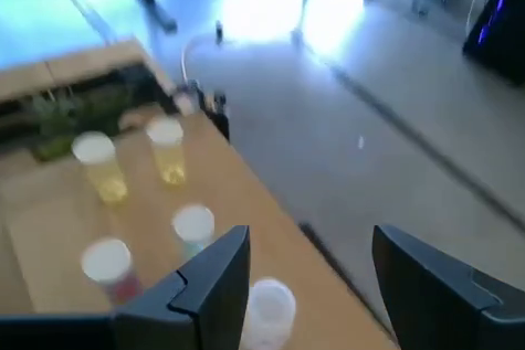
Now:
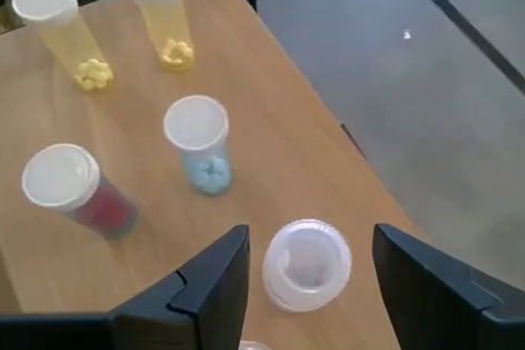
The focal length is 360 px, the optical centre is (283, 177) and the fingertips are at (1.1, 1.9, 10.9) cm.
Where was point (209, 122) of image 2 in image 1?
[201, 221]
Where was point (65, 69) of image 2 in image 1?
[94, 188]
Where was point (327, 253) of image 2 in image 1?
[282, 306]
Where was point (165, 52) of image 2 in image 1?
[166, 175]
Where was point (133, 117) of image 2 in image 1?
[141, 221]
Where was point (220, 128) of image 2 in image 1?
[209, 225]
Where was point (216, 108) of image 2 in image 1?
[205, 211]
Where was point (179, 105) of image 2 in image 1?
[184, 212]
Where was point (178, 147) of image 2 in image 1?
[184, 238]
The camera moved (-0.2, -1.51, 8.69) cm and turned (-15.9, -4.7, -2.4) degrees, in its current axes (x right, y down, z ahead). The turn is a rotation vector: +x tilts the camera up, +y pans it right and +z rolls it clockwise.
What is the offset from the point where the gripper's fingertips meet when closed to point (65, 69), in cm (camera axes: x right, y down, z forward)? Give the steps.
Match in image 1: (94, 188)
Lens distortion: small
With the camera's turn undone = (94, 188) rotated by (15.9, 4.7, 2.4) degrees = (127, 80)
Parallax in x = 127 - 65 = 62 px
Pixels from centre = 127 - 283 = -156 px
Depth = (focal length · move right - pixels from centre · move ahead) / parallax = (360 · (-0.2) - (-156) · 8.69) / 62 = (-72 - (-1355.64)) / 62 = 1283.64 / 62 = 20.7 cm
Right of the camera ≈ -12.7 cm
Down from the camera ≈ -6.4 cm
Offset = (right, down, depth) - fingertips = (-12.7, -6.4, 20.7) - (1.1, 1.9, 10.9) = (-13.8, -8.3, 9.8) cm
Between the fingers? no
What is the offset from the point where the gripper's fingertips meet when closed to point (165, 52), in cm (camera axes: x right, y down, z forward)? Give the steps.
Match in image 1: (166, 175)
Lens distortion: small
With the camera's turn undone = (166, 175) rotated by (15.9, 4.7, 2.4) degrees = (196, 69)
Parallax in x = 196 - 165 = 31 px
Pixels from centre = 196 - 283 = -87 px
Depth = (focal length · move right - pixels from centre · move ahead) / parallax = (360 · (-0.2) - (-87) · 8.69) / 31 = (-72 - (-756.03)) / 31 = 684.03 / 31 = 22.1 cm
Right of the camera ≈ -7.4 cm
Down from the camera ≈ -7.8 cm
Offset = (right, down, depth) - fingertips = (-7.4, -7.8, 22.1) - (1.1, 1.9, 10.9) = (-8.5, -9.7, 11.2) cm
Between the fingers? no
